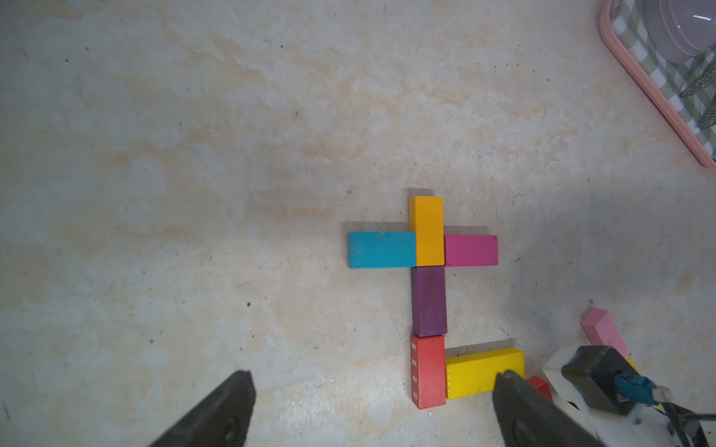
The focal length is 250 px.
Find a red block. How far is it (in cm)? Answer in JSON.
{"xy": [426, 346], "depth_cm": 22.1}
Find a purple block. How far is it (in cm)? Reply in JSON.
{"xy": [426, 276], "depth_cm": 22.6}
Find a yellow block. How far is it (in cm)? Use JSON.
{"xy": [473, 370], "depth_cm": 23.3}
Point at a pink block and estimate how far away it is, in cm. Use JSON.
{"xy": [471, 250], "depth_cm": 23.9}
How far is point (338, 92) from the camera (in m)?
0.23
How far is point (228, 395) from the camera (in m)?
0.08
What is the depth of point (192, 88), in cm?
19.4
